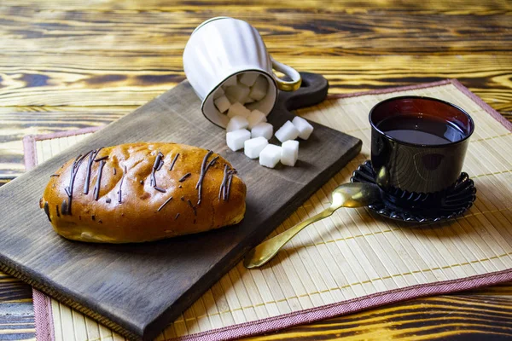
Operator: What is the distance between the camera and point (337, 229)?
Robot: approximately 73.4 centimeters
Operator: Checking: how far is the bread roll seen at (142, 193) from the golden teaspoon seen at (339, 201)?
Robot: approximately 15.8 centimeters
Operator: Quick one: depth of the golden teaspoon?
Robot: approximately 74.3 centimeters
Operator: How far off is the bread roll from whoever took this picture?
Robot: approximately 69.2 centimeters
Operator: Ranking the cup rim seen at (421, 144) and the white enamel mug by distance from the camera, which comes out farther?
Robot: the white enamel mug
Operator: What's the distance to point (183, 102) from the camera position?
Robot: approximately 87.2 centimeters
